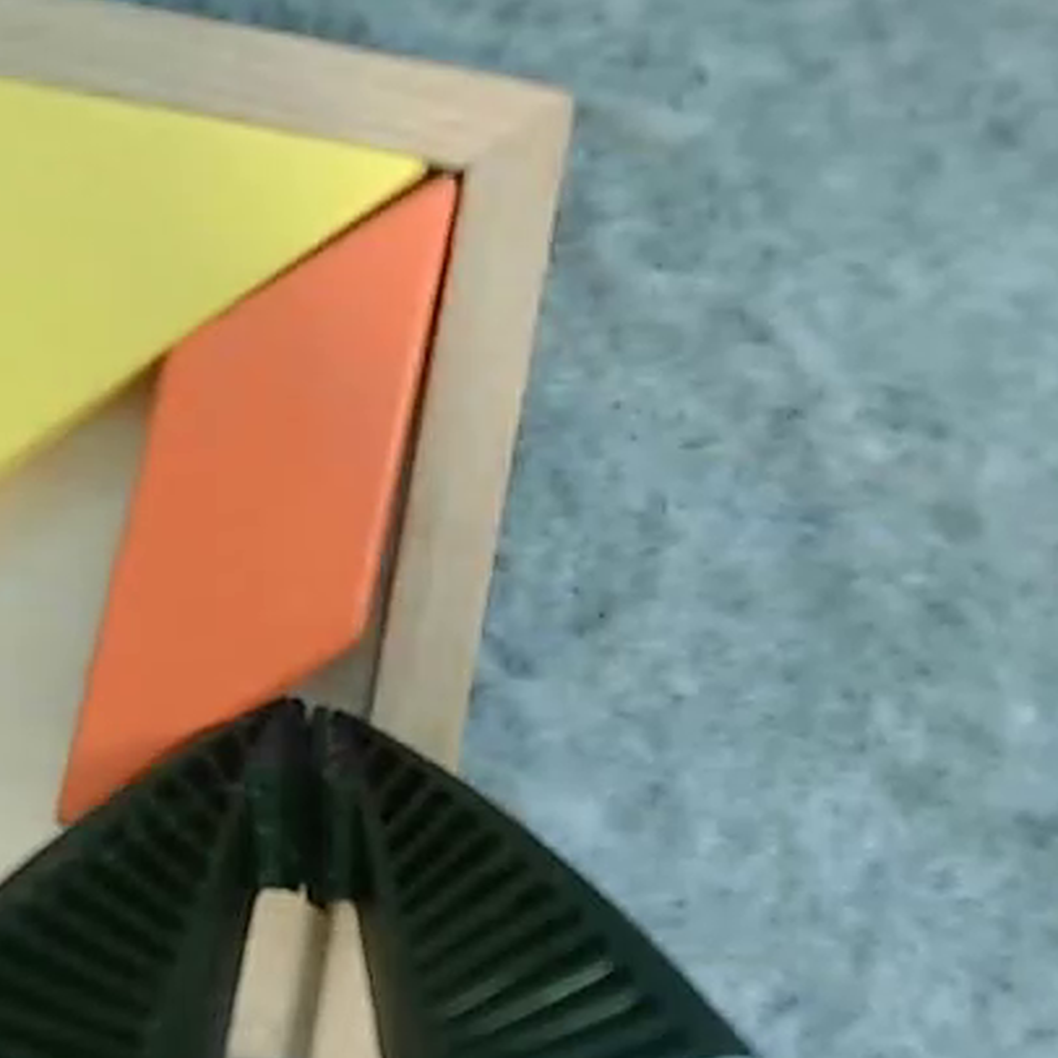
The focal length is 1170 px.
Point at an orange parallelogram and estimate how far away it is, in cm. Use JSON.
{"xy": [272, 514], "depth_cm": 11.8}
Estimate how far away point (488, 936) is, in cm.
9.0
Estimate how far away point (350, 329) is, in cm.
11.8
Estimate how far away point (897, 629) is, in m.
0.129
